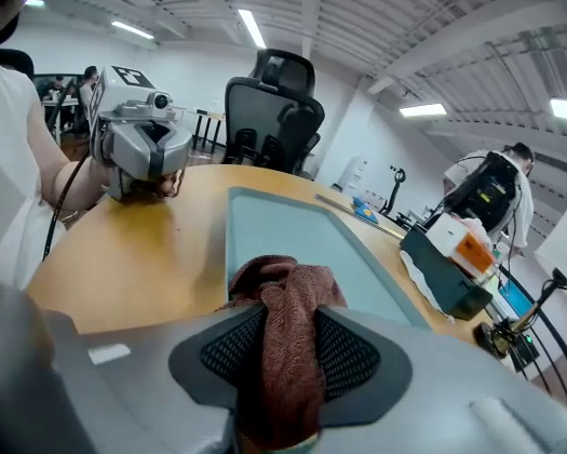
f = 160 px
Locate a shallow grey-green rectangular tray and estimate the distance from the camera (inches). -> (x=274, y=221), 10.7 inches
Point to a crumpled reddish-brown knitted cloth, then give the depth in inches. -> (x=282, y=290), 4.2 inches
